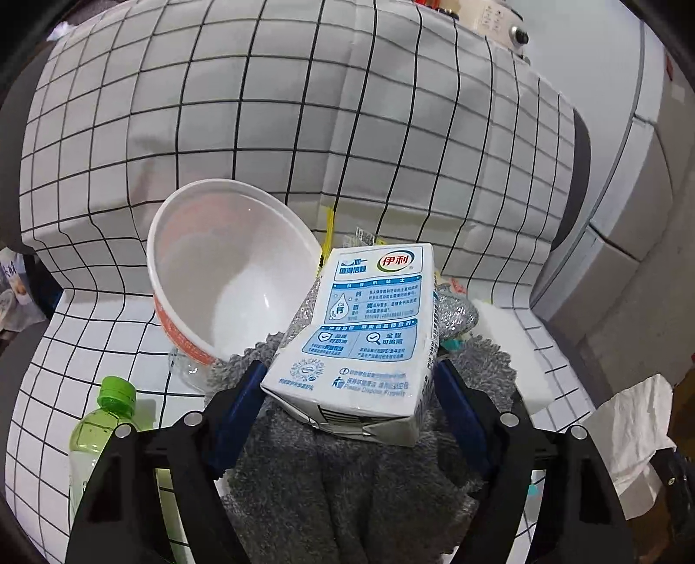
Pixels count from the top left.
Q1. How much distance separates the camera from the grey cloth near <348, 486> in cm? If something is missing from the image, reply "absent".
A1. 9.3 cm.

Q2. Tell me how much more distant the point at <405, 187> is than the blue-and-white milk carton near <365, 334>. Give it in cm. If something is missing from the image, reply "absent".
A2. 11.5 cm.

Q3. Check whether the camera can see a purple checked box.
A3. Nope.

